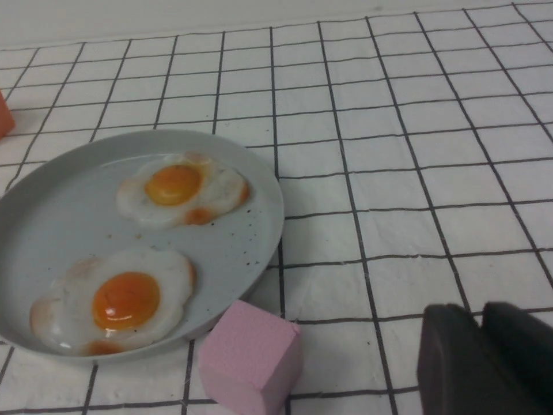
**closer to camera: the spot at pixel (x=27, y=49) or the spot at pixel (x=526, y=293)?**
The spot at pixel (x=526, y=293), by the look of it.

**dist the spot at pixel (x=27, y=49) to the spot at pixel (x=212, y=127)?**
Estimated: 26.1 centimeters.

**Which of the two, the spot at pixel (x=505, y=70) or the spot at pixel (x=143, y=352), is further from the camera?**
The spot at pixel (x=505, y=70) is deeper.

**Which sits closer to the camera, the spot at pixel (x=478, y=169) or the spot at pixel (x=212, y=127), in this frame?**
Pretty sure it's the spot at pixel (x=478, y=169).

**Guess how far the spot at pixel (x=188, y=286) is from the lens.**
Looks like 28.5 centimeters.

